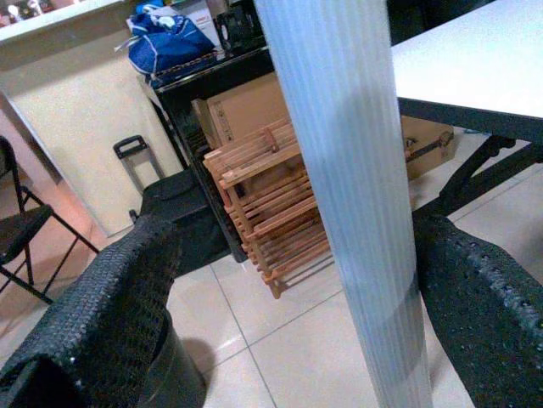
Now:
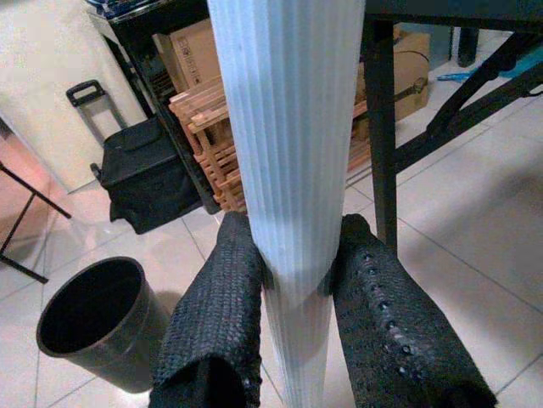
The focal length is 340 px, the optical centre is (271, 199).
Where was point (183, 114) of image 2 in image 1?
[216, 170]
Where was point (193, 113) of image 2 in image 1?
[224, 170]
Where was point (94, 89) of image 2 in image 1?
[138, 143]
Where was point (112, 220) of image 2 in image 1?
hidden
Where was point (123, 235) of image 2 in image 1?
hidden
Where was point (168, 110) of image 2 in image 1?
[202, 165]
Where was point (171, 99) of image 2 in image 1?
[206, 156]
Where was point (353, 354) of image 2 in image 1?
on the gripper
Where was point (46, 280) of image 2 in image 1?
hidden
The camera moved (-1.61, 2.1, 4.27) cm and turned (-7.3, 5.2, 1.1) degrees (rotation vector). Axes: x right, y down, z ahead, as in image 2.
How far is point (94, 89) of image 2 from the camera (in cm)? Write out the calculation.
In image 1: (138, 143)
Lens distortion: small
Without the rotation = (138, 143) rotated by (7.3, -5.2, -1.1) degrees = (95, 97)
Parallax in y = 97 − 89 = 8 px, too small to triangulate
Depth ≈ 150.6 cm
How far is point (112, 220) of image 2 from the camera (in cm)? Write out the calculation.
In image 1: hidden, so can't triangulate
Depth ≈ 144.6 cm
